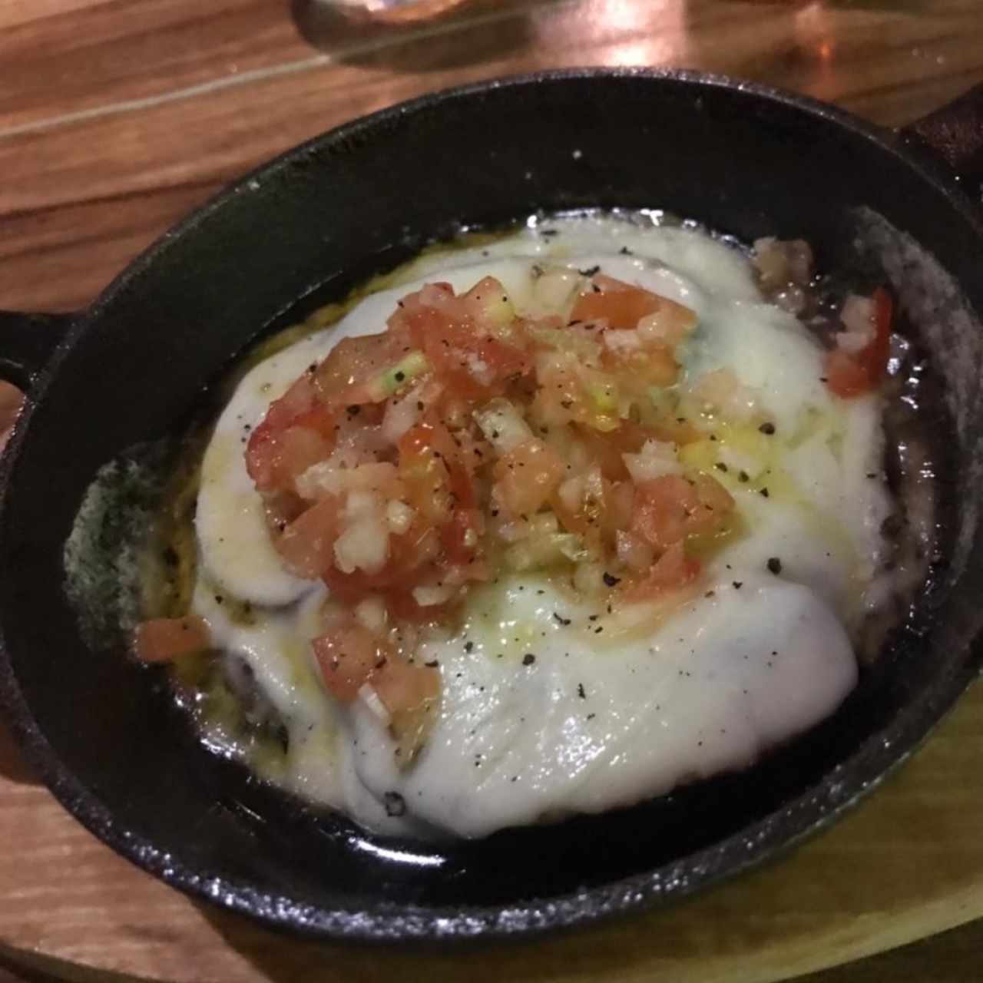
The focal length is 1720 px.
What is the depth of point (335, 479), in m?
0.300
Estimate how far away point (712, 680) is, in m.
0.294
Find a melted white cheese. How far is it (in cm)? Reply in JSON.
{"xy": [622, 685], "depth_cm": 29.3}
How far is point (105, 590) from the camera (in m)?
0.332
